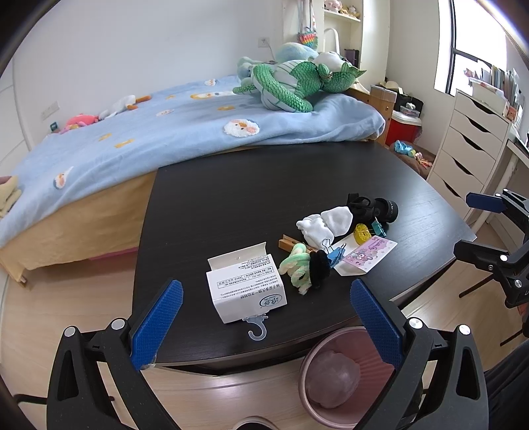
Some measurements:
From where the picture was taken, the black table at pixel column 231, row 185 is about 13.5 inches away.
The white cardboard box is approximately 2.6 inches in width.
Of the white cardboard box and the pink printed card, the one nearer the lens is the white cardboard box.
